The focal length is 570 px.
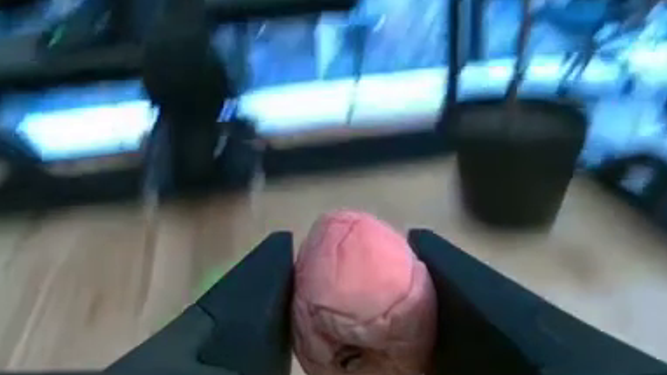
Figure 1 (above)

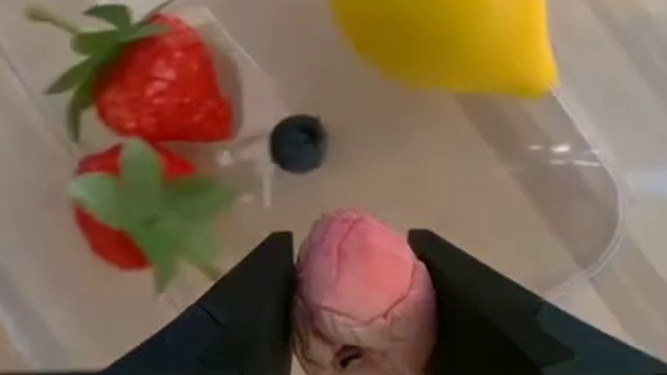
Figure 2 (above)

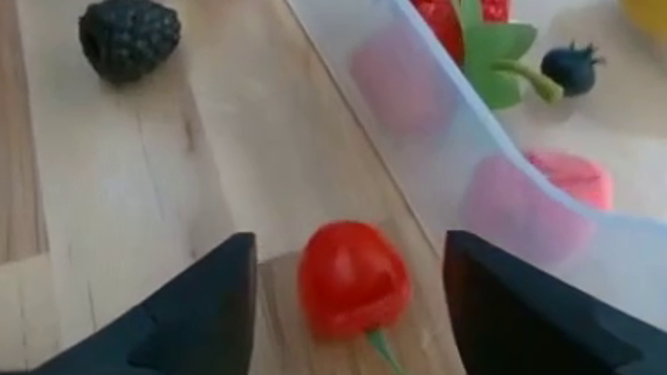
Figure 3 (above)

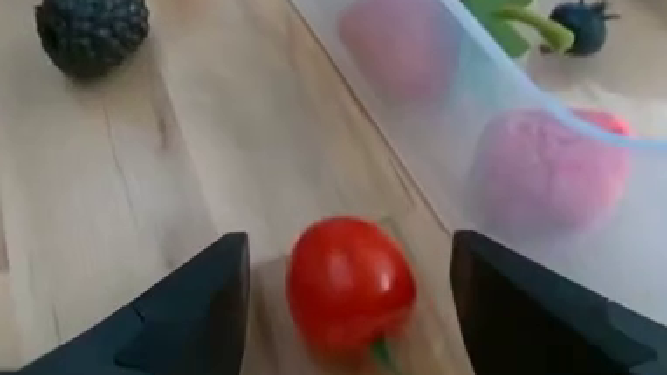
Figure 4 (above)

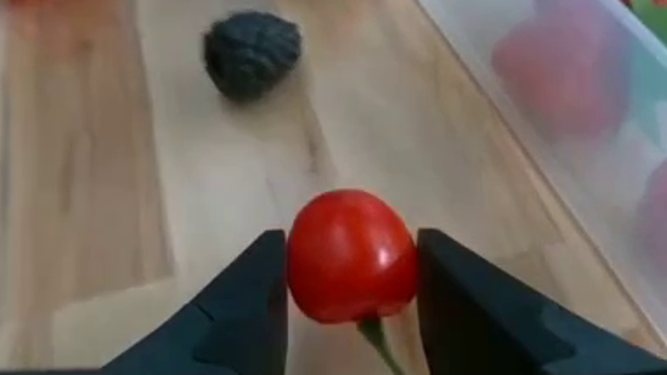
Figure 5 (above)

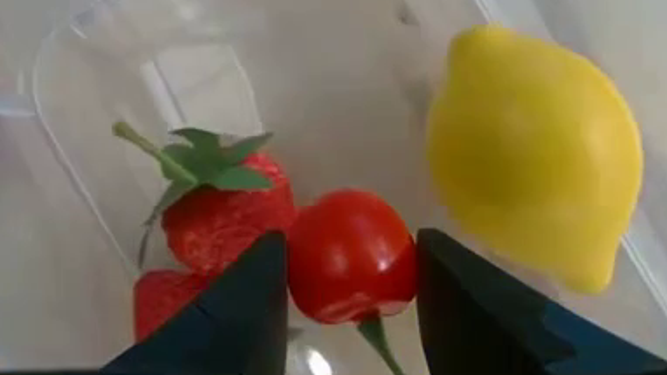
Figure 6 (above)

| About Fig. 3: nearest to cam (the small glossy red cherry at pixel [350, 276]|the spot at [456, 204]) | The small glossy red cherry at pixel [350, 276]. |
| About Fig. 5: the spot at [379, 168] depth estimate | 14 centimetres. |
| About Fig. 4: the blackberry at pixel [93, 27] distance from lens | 13 centimetres. |
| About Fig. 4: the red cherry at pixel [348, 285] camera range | 10 centimetres. |
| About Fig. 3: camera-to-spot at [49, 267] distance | 13 centimetres. |
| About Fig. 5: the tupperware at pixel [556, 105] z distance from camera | 15 centimetres. |
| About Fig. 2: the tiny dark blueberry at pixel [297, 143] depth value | 15 centimetres. |
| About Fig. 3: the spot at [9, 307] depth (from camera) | 13 centimetres. |
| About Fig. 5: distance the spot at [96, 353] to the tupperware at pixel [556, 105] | 13 centimetres. |
